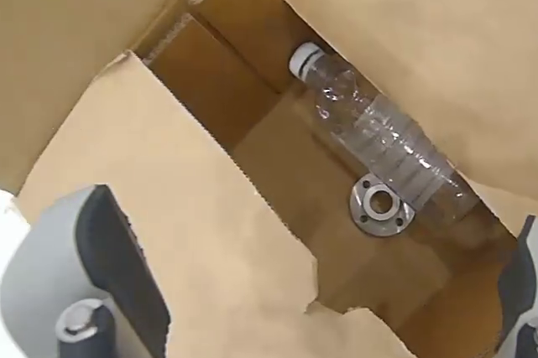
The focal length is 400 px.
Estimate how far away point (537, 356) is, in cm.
7.8
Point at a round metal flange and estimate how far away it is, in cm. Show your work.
Position in the image: (378, 213)
Opposite edges: (352, 188), (401, 232)
Span in pixels = sqrt((401 - 352)**2 + (232 - 188)**2) = 66 px
Actual span ~ 5.5 cm
Depth = focal length * actual span / span in pixels = 400 * 5.5 / 66 = 33.3 cm
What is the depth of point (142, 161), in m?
0.212
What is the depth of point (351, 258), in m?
0.351
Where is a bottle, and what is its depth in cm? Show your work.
Position in the image: (359, 117)
Opposite edges: (292, 57), (466, 213)
Span in pixels = sqrt((466 - 292)**2 + (213 - 57)**2) = 234 px
Actual span ~ 19.0 cm
Depth = focal length * actual span / span in pixels = 400 * 19.0 / 234 = 32.5 cm
